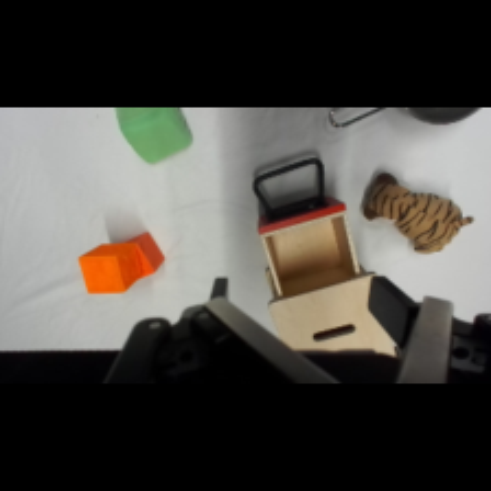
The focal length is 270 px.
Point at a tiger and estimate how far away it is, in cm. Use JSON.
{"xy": [415, 211], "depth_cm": 37.1}
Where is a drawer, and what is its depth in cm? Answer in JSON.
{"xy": [305, 255], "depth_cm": 45.8}
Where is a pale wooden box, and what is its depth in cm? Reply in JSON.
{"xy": [329, 318], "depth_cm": 38.4}
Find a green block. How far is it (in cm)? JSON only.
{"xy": [154, 132], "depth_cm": 35.7}
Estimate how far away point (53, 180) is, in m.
0.428
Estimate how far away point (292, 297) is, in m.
0.375
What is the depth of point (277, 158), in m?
0.406
